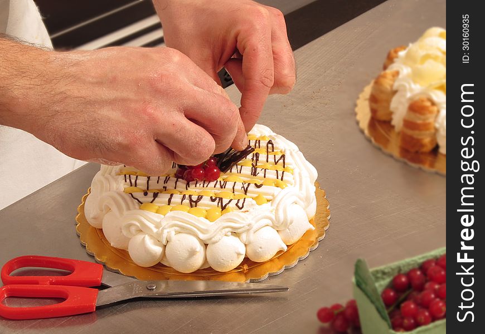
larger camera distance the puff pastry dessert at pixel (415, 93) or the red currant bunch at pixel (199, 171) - the puff pastry dessert
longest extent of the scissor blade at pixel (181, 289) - 14.2 cm
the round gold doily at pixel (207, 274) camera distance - 67.7 cm
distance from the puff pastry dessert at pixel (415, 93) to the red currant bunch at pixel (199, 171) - 23.3 cm
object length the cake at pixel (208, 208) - 17.6 cm
